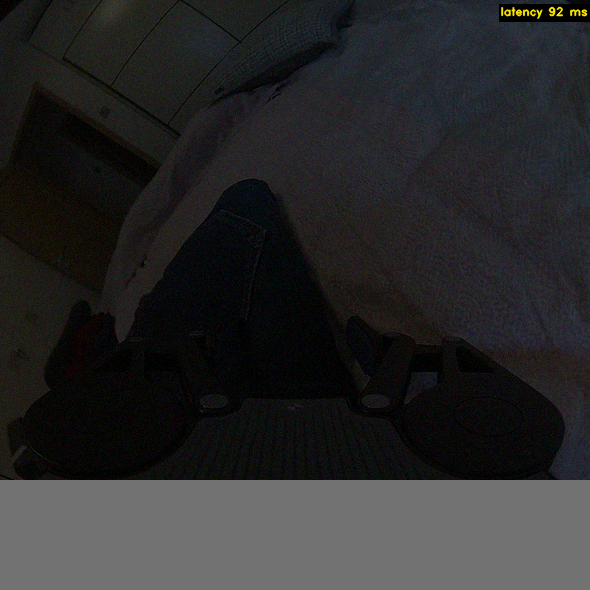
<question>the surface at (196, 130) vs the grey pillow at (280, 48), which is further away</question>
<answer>The surface at (196, 130).</answer>
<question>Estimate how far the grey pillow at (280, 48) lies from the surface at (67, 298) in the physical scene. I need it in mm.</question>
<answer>1760 mm.</answer>
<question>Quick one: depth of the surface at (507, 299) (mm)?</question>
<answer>91 mm.</answer>
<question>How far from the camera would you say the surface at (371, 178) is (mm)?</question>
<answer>204 mm.</answer>
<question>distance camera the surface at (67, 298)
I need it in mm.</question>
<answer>1291 mm.</answer>
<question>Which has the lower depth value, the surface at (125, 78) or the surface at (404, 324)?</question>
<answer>The surface at (404, 324).</answer>
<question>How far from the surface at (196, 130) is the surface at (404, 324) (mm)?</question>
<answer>679 mm.</answer>
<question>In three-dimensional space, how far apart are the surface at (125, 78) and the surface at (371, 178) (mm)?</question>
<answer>1865 mm.</answer>
